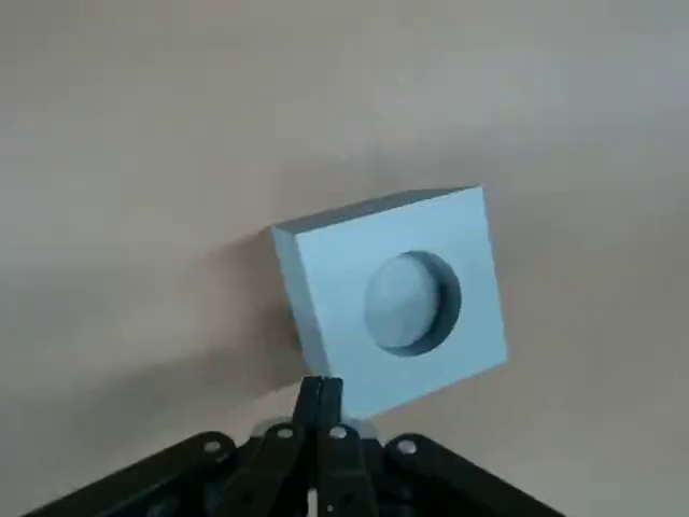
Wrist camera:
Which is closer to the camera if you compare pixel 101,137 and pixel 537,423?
It looks like pixel 101,137 is nearer.
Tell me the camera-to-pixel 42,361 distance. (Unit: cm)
It's 21.9 cm away.
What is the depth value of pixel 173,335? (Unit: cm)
That's 23.5 cm.
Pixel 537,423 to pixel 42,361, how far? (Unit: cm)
About 33.0 cm.
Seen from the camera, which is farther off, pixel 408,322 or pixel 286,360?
The more distant is pixel 286,360.
